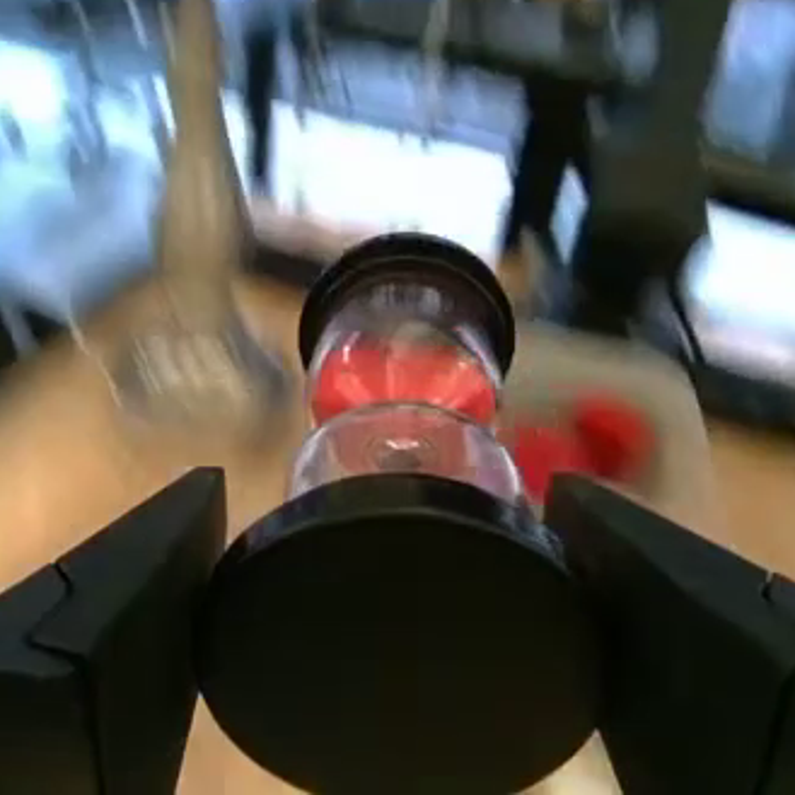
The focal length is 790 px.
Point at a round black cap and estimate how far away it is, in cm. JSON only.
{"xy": [395, 639], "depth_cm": 8.1}
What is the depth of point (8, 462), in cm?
48.2
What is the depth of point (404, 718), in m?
0.084
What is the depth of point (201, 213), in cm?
43.9
